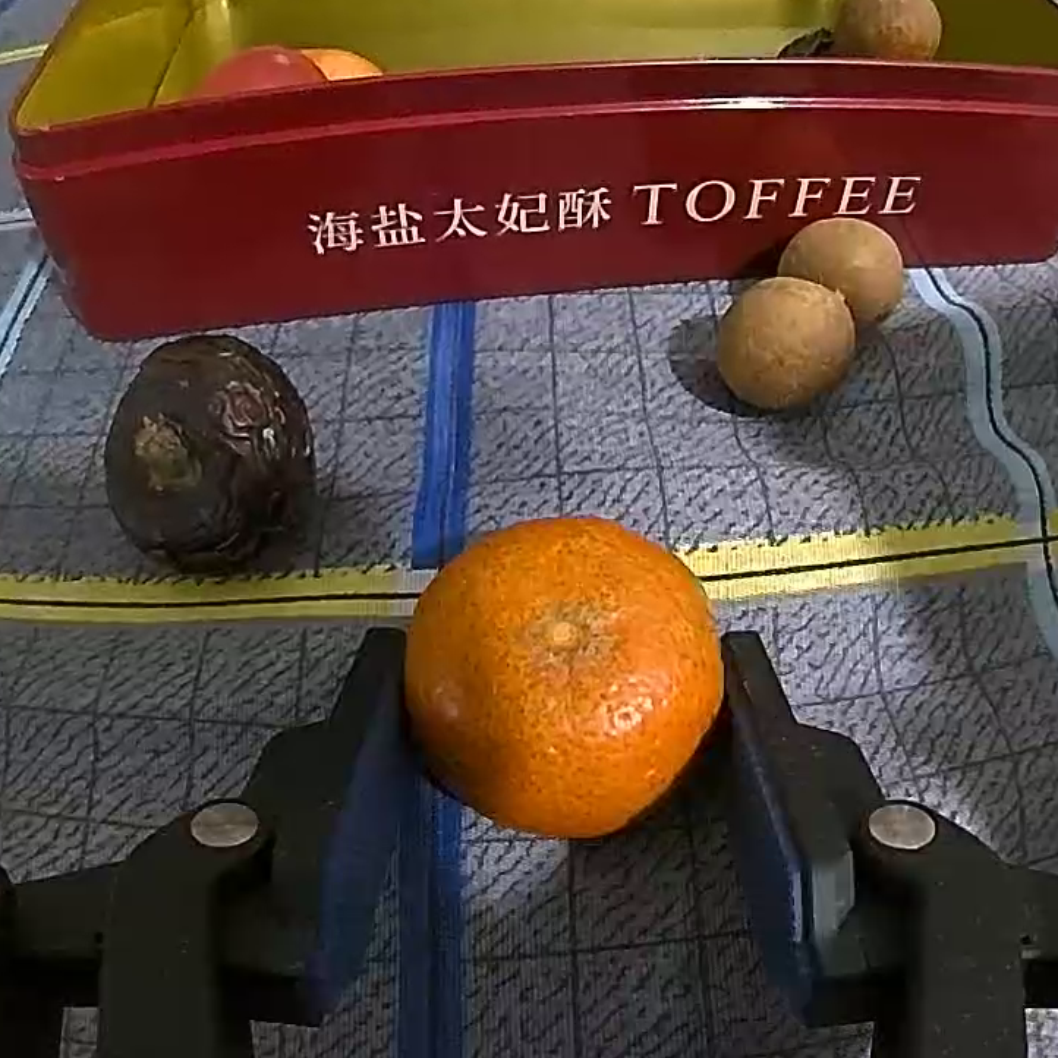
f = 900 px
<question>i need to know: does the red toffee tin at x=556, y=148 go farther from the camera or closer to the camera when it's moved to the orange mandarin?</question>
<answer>closer</answer>
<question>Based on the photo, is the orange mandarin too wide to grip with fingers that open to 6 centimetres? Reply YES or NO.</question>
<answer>NO</answer>
